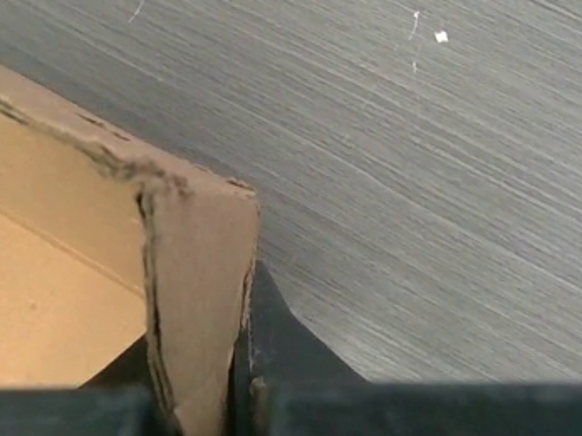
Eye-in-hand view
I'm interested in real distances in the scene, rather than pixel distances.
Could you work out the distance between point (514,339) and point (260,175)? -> Around 15.8 cm
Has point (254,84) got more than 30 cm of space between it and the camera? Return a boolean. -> True
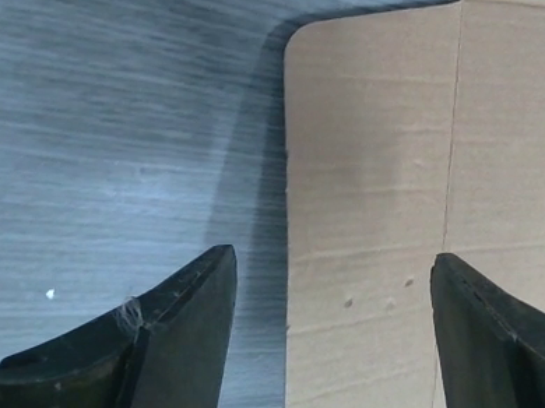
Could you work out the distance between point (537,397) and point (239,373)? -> Around 17.8 cm
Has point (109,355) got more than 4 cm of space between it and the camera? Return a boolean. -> True
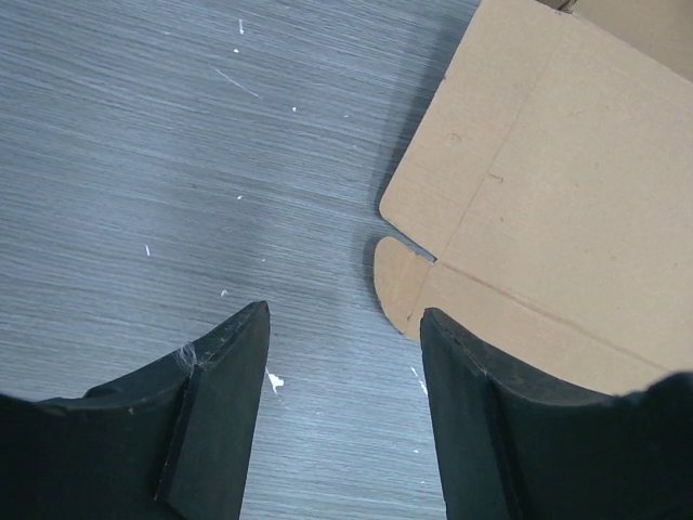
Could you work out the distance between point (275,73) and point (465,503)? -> Around 28.3 cm
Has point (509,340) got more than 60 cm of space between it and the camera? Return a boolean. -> False
